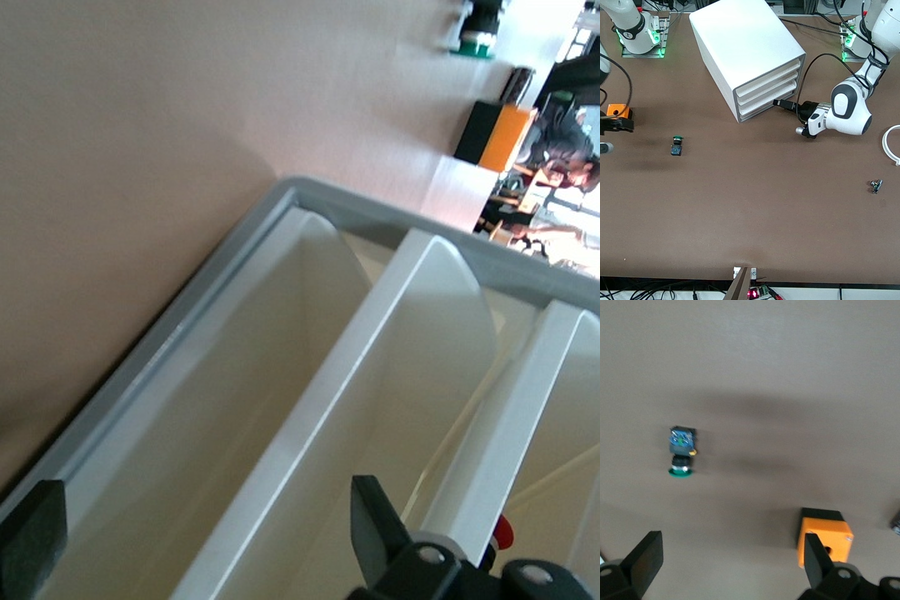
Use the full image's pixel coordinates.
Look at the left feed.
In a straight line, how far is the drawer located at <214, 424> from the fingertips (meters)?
It measures 0.070 m.
